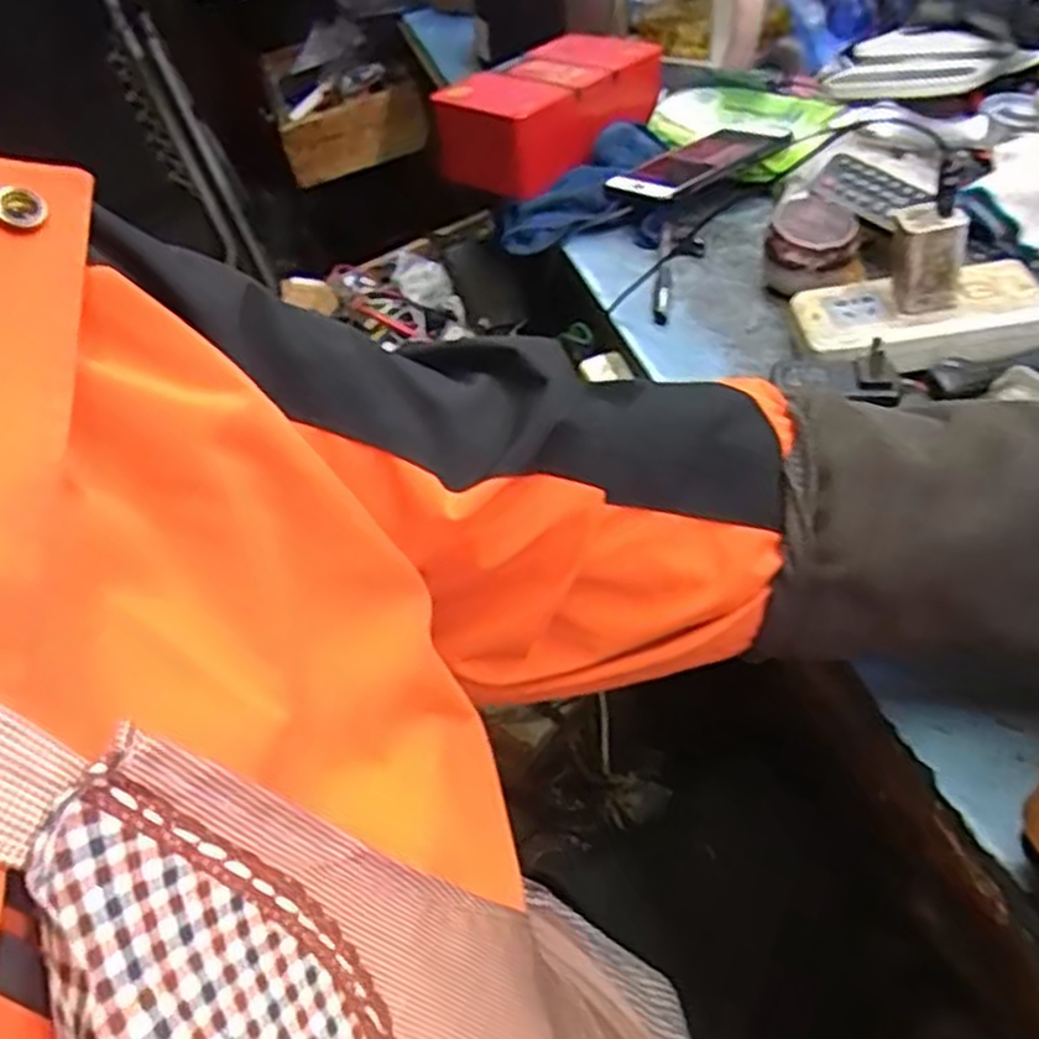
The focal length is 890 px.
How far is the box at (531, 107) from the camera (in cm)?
86.3
